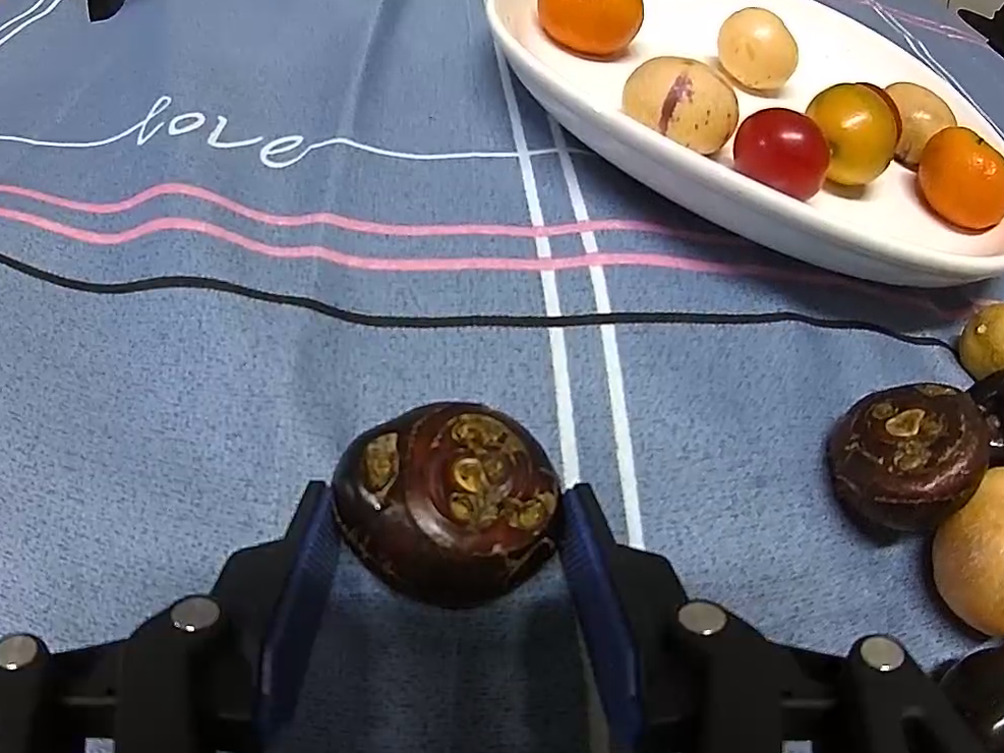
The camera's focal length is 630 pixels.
1. From this photo, how wide is the dark brown round fruit at pixel (449, 494)? Roughly is fine.
approximately 40 millimeters
2. Which has the larger depth value, the dark brown round fruit at pixel (449, 494) or the white plate at pixel (844, 236)?
the white plate
3. Straight-line distance, the red cherry tomato at pixel (782, 150) to the white plate at pixel (844, 236)? Roughly is fine.
approximately 47 millimeters
